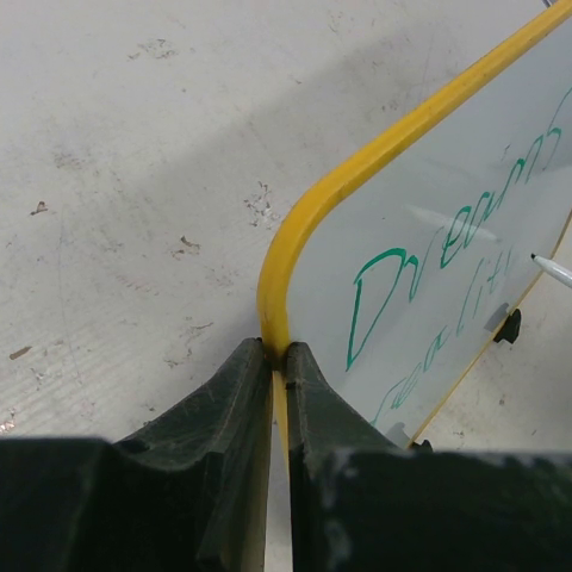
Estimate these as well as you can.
Query: What left-right shift would put the TCP in line with the whiteboard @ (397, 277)? Answer in metres.
Result: 0.041 m right.
Query: Can you tell me the distance from the gripper's fingers to the marker @ (559, 273)? Answer in metres.
Result: About 0.251 m.
Query: Find the distance between the whiteboard and the camera. Answer in metres.
Result: About 0.186 m.
